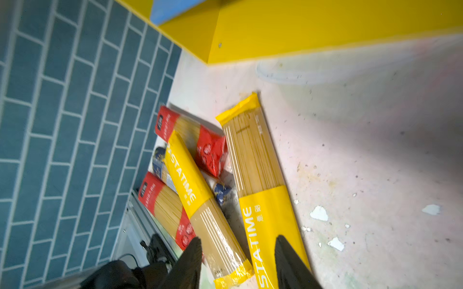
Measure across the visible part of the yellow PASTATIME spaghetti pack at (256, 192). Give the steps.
True span ≈ 7.4 cm
Endpoints: (239, 198), (284, 184)
Span in pixels = √((284 - 239)² + (198 - 184)²) = 47 px
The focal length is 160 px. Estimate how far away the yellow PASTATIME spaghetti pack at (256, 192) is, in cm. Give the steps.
Depth = focal length × true span / span in pixels = 160 × 7.4 / 47 = 25.2 cm
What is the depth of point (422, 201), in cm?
16.4
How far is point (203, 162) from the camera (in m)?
0.33
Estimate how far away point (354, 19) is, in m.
0.21
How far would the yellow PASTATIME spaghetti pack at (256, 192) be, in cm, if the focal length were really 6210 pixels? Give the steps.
Depth = focal length × true span / span in pixels = 6210 × 7.4 / 47 = 977.7 cm
